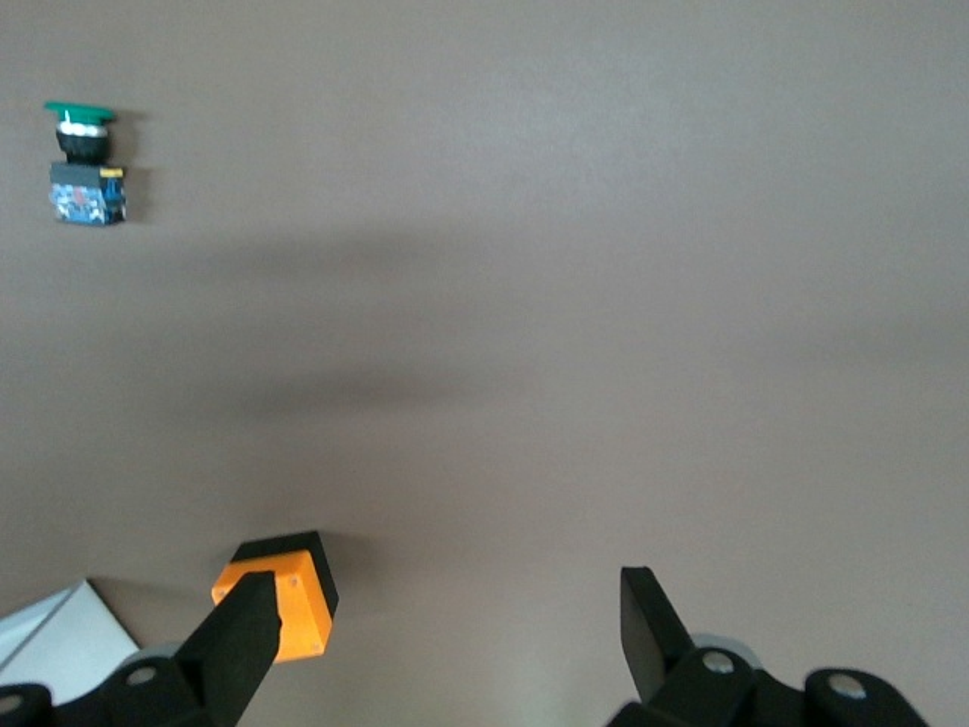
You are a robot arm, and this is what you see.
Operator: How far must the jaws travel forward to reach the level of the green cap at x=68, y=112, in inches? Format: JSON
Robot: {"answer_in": 9.8}
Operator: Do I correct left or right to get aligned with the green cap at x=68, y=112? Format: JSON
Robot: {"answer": "left"}
